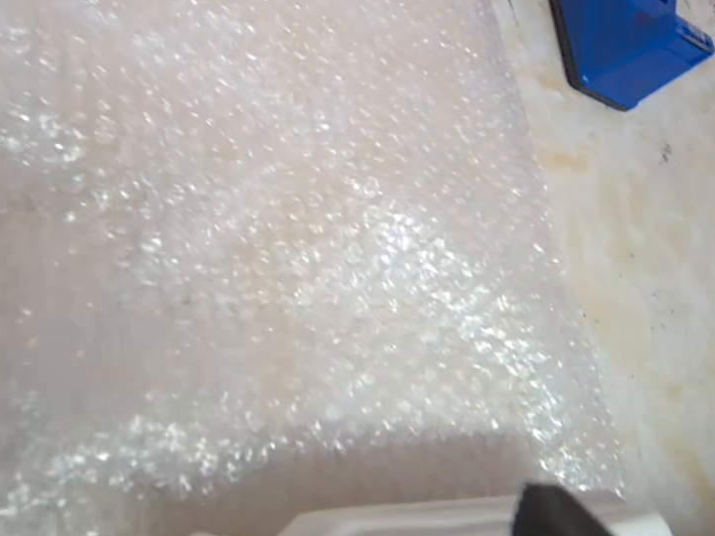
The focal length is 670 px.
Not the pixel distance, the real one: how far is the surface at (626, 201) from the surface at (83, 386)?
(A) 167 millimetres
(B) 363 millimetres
(B)

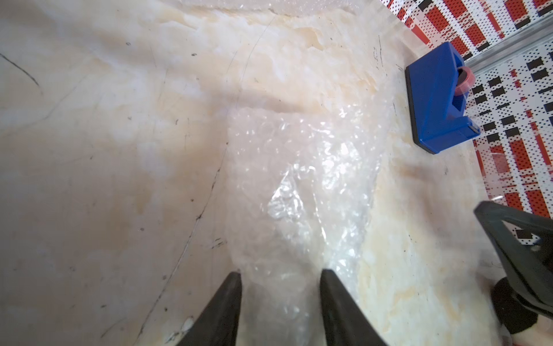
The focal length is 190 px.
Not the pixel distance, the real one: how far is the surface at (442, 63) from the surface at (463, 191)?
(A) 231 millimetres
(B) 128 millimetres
(A)

